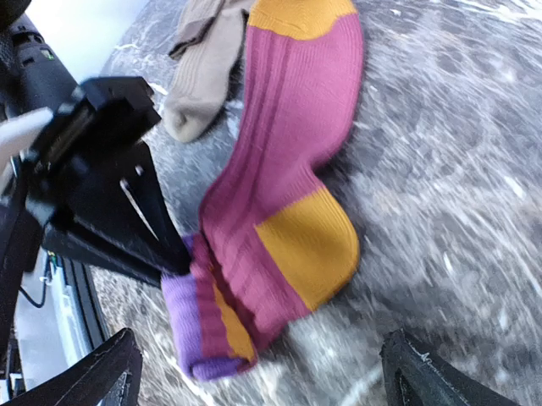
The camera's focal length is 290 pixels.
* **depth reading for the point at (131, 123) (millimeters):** 127
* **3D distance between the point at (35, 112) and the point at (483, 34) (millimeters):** 207
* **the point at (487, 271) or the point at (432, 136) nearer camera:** point at (487, 271)
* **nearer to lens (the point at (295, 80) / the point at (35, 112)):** point at (35, 112)
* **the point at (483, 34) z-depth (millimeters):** 97
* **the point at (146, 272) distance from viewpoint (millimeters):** 138
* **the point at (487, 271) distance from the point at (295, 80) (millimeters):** 133
